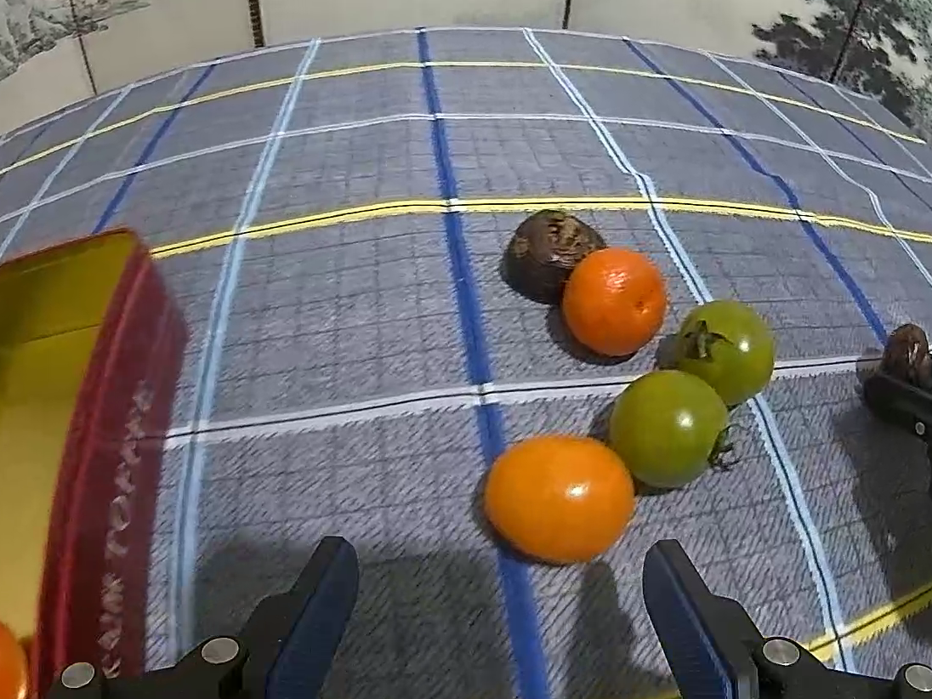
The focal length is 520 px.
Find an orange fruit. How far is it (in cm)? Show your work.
Location: (559, 494)
Edge pixels: (484, 499), (633, 499)
Apparent span = 633 − 484 = 149 px
True span ≈ 3.9 cm
Depth = focal length × true span / apparent span = 520 × 3.9 / 149 = 13.6 cm
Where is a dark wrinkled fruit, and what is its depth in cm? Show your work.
Location: (545, 248)
Edge pixels: (516, 290), (577, 217)
Apparent span = √((577 − 516)² + (290 − 217)²) = 95 px
True span ≈ 3.8 cm
Depth = focal length × true span / apparent span = 520 × 3.8 / 95 = 20.8 cm
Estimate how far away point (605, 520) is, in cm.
12.9
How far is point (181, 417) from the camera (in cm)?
16.4
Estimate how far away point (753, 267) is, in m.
0.229
